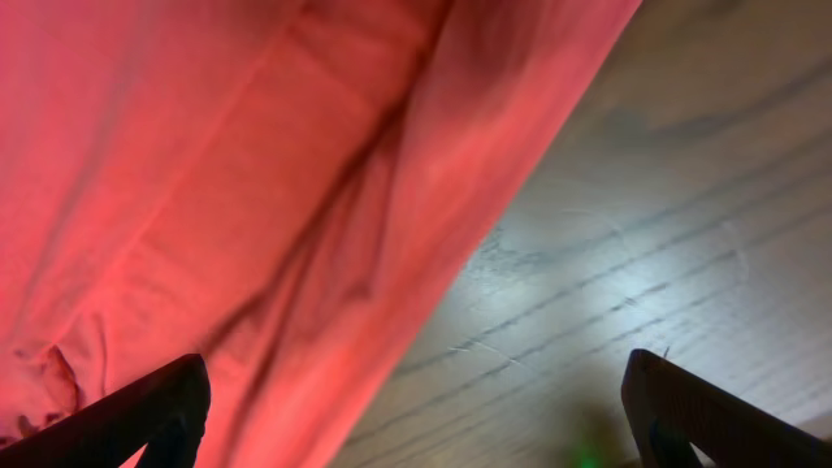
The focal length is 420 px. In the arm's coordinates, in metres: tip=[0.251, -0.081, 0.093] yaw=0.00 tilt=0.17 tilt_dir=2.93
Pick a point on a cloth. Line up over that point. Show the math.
Cloth: pixel (269, 154)
Spot straight below the gripper: (451, 221)
Gap right in the image ~ -0.087 m
Gap up in the image ~ 0.027 m
Image right, in the arm's axes = (cos(yaw), sin(yaw)) = (cos(0.00), sin(0.00)) = (1.000, 0.000)
Image up, in the arm's axes = (-sin(yaw), cos(yaw)) = (0.000, 1.000)
Move = gap right * image right + gap up * image up = -0.087 * (1.000, 0.000) + 0.027 * (0.000, 1.000) = (-0.087, 0.027) m
Goal = tip + move = (0.251, -0.081) + (-0.087, 0.027) = (0.164, -0.054) m
Length of the move = sqrt((-0.087)**2 + 0.027**2) = 0.091 m
Already lined up (within 0.02 m)? 0.091 >= 0.02, so no
